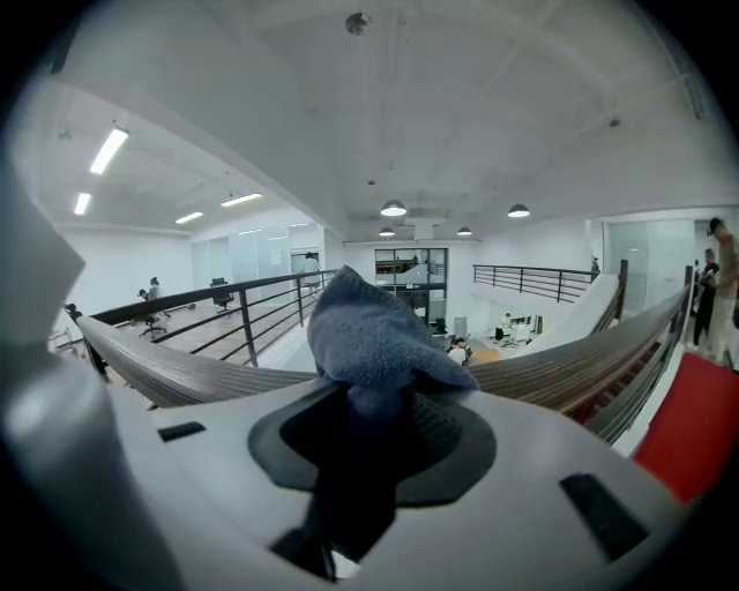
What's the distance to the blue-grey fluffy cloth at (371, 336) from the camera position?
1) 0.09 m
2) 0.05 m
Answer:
1
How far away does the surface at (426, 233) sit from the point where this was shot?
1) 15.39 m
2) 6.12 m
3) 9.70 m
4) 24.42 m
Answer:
2
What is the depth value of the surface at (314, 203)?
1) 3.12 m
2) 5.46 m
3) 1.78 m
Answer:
1
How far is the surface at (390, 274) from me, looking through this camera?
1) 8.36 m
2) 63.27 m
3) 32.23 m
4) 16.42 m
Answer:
1
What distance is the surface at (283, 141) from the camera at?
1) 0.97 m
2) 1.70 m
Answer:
2
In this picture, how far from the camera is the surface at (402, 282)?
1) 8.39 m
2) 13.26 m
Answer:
1
